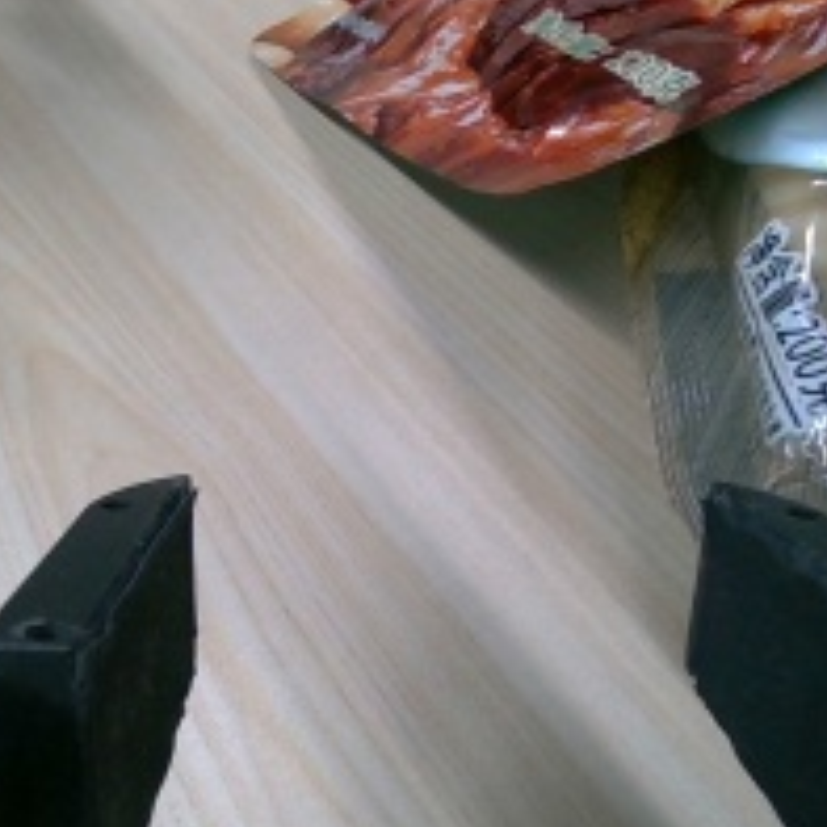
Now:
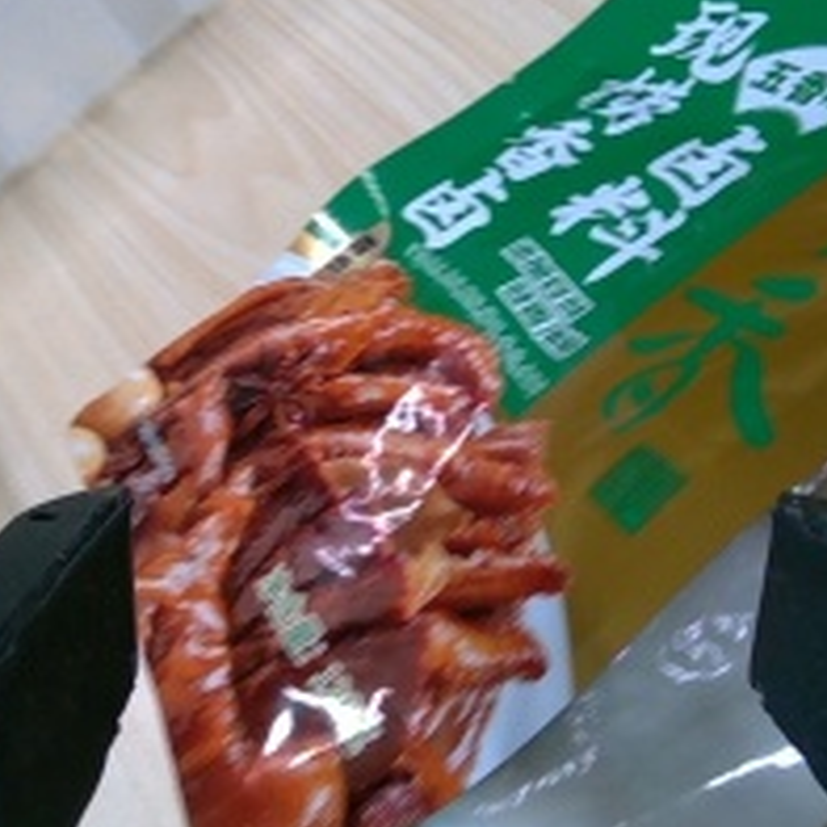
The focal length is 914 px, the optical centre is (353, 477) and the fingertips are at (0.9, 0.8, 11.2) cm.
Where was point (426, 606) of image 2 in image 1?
[730, 8]
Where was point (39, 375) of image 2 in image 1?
[213, 15]
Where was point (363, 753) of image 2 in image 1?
[679, 98]
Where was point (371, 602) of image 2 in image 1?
[661, 19]
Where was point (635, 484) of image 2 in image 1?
out of view
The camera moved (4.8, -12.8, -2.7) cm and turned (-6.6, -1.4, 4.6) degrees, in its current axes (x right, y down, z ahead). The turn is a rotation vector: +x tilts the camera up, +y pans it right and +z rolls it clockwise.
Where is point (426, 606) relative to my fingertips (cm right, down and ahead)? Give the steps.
Same point in image 1: (730, 8)
Lens distortion: small
Corrected for the turn = (730, 8) rotated by (6.6, 1.4, -4.6) degrees = (738, -173)
Parallax in y = -173 - 606 = -779 px
Pixels from centre = -173 - 477 = -650 px
Depth = (focal length × move down - pixels from centre × move ahead) / parallax = (914 × (-12.8) - (-650) × (-2.7)) / (-779) = (-11699.2 - 1755) / (-779) = -13454.2 / (-779) = 17.3 cm
Right of the camera = (x - centre x) × depth / focal length = (426 - 353) × 17.3 / 914 = 1.4 cm
Down from the camera = (y - centre y) × depth / focal length = (606 - 477) × 17.3 / 914 = 2.4 cm
Offset = (right, down, depth) - fingertips = (1.4, 2.4, 17.3) - (0.9, 0.8, 11.2) = (0.5, 1.6, 6.1) cm
Between the fingers? no
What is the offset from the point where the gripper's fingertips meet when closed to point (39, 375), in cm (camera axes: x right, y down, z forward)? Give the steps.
Same point in image 1: (213, 15)
Lens distortion: small
Corrected for the turn = (213, 15) rotated by (6.6, 1.4, -4.6) degrees = (184, -111)
Parallax in y = -111 - 375 = -486 px
Pixels from centre = -111 - 477 = -588 px
Depth = (focal length × move down - pixels from centre × move ahead) / parallax = (914 × (-12.8) - (-588) × (-2.7)) / (-486) = (-11699.2 - 1587.6) / (-486) = -13286.8 / (-486) = 27.3 cm
Right of the camera = (x - centre x) × depth / focal length = (39 - 353) × 27.3 / 914 = -9.4 cm
Down from the camera = (y - centre y) × depth / focal length = (375 - 477) × 27.3 / 914 = -3.0 cm
Offset = (right, down, depth) - fingertips = (-9.4, -3.0, 27.3) - (0.9, 0.8, 11.2) = (-10.3, -3.8, 16.1) cm
Between the fingers? no
